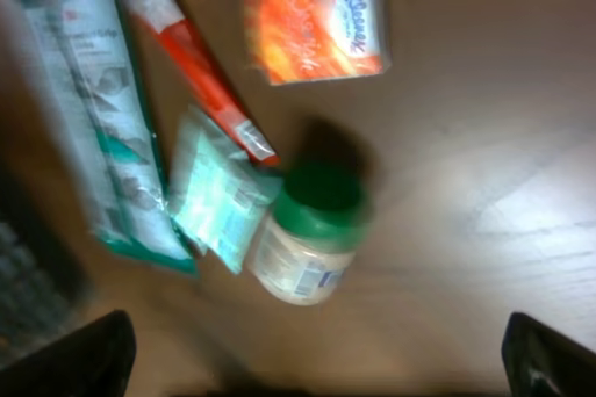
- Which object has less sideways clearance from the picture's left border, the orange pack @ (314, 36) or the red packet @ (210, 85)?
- the red packet
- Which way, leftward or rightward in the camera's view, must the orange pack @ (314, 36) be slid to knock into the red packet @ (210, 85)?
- leftward
